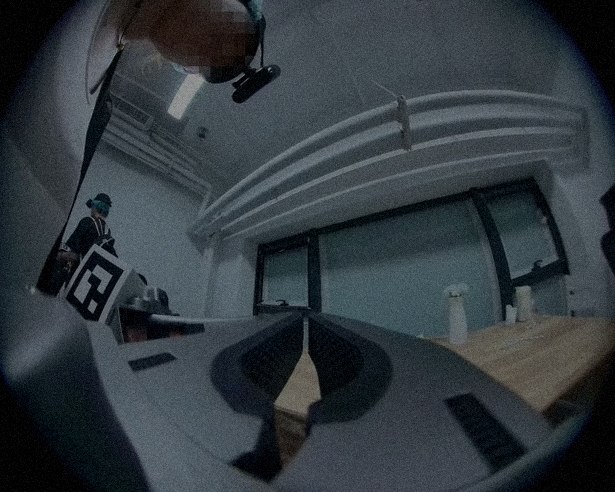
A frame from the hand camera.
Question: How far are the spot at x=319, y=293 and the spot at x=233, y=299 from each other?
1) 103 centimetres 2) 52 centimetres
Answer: 1) 103 centimetres

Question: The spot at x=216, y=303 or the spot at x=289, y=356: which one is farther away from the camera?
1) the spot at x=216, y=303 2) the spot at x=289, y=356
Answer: 1) the spot at x=216, y=303

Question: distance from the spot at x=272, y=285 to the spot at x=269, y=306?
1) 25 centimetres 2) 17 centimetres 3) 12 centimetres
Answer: 1) 25 centimetres

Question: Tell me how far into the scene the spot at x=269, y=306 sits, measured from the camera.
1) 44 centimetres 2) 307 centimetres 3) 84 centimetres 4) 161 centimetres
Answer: 4) 161 centimetres

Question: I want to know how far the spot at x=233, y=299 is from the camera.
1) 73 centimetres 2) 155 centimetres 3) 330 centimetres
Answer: 2) 155 centimetres

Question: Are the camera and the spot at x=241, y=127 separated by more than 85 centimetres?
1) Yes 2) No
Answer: 1) Yes

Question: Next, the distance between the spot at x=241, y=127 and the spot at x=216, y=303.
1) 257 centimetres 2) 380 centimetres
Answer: 1) 257 centimetres

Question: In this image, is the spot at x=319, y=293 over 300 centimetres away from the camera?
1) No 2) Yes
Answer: 1) No

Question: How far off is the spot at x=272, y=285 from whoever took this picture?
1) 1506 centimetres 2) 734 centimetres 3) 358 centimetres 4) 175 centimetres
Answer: 4) 175 centimetres

